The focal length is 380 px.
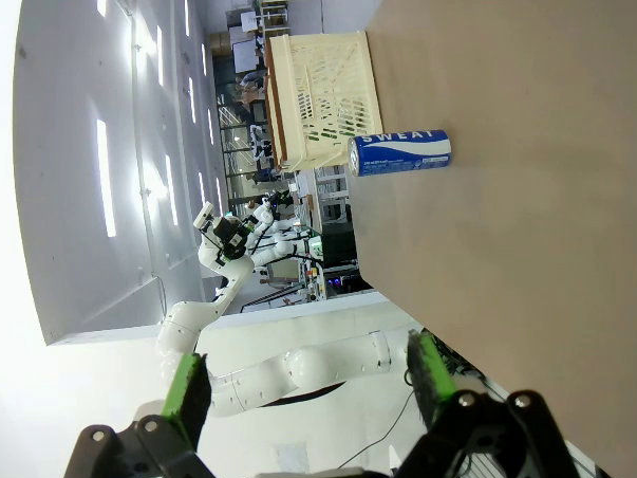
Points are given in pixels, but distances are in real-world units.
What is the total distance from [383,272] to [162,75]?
5154 millimetres

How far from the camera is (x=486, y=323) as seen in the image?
1.472ft

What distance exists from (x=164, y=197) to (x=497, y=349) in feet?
15.738

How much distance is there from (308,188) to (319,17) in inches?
76.48

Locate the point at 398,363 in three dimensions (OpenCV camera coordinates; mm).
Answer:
(207, 318, 922)

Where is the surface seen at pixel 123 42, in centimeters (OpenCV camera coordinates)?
(-216.5, -219.5, 342.3)

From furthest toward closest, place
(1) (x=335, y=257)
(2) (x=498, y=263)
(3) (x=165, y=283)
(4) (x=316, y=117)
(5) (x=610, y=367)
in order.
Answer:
(3) (x=165, y=283), (1) (x=335, y=257), (4) (x=316, y=117), (2) (x=498, y=263), (5) (x=610, y=367)

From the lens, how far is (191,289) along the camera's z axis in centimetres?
519.2

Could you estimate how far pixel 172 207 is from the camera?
4877 millimetres

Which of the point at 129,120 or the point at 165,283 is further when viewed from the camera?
the point at 165,283

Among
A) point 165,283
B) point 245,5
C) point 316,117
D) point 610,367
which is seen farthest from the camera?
point 245,5

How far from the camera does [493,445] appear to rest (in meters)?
0.092

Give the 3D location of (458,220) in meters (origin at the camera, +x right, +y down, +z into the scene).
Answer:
(0.191, -0.025, 0.490)

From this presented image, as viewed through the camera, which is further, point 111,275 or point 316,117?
point 111,275

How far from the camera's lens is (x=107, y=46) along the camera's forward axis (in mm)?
3003

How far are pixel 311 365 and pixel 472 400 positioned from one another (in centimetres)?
82.3

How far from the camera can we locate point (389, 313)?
1.866 meters

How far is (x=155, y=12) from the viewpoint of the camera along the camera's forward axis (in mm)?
4498

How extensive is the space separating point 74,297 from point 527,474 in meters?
2.817

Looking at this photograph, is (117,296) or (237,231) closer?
(237,231)

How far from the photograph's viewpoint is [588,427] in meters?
0.254

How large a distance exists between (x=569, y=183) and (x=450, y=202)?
0.777 feet

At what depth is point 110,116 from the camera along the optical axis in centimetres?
314.0
